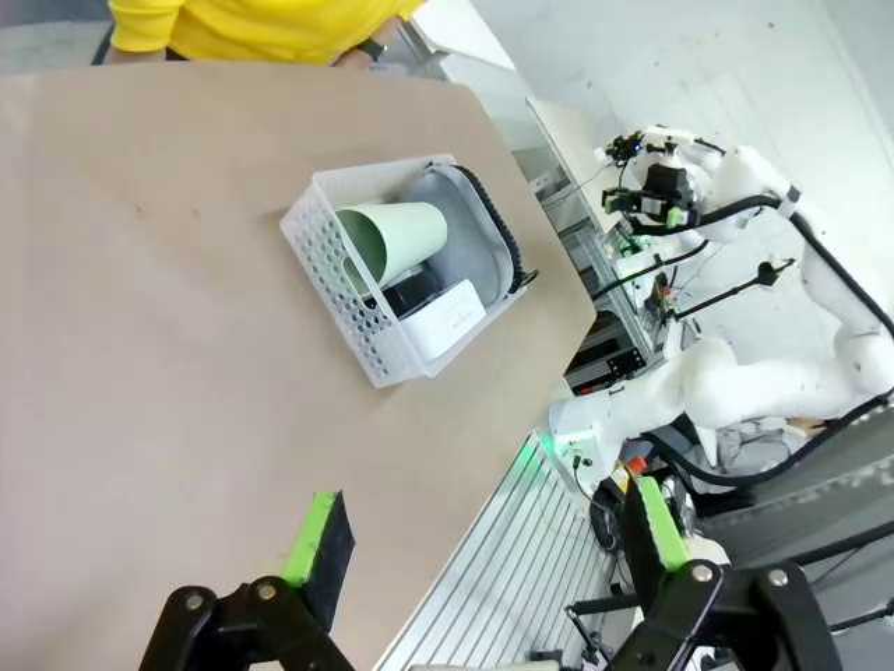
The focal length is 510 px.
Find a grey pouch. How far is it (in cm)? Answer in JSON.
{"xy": [479, 252], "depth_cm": 60.9}
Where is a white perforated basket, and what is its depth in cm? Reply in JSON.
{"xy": [377, 338], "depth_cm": 46.7}
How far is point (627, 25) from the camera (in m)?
2.158
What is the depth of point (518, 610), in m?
0.751
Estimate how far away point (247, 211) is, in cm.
44.6
